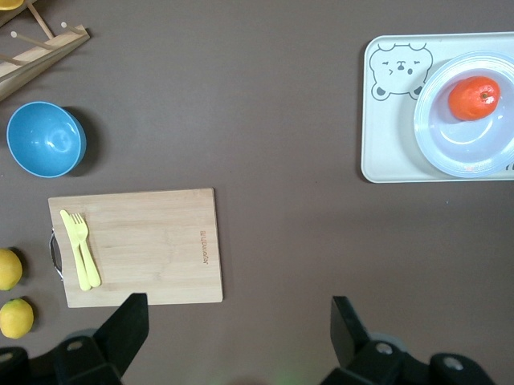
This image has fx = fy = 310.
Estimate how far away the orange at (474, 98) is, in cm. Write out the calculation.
Actual span ≈ 7.3 cm
Edges: (474, 76), (474, 119)
Apparent span = 119 − 76 = 43 px
Distance from the camera = focal length × actual span ÷ apparent span = 310 × 7.3 ÷ 43 = 52.6 cm
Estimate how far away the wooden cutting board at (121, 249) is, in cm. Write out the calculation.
Actual span ≈ 32.6 cm
Edges: (60, 253), (218, 245)
Apparent span = √((218 − 60)² + (253 − 245)²) = 158 px
Distance from the camera = focal length × actual span ÷ apparent span = 310 × 32.6 ÷ 158 = 64.0 cm
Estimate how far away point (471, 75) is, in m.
0.566
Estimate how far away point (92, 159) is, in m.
0.611
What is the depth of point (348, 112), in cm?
58.7
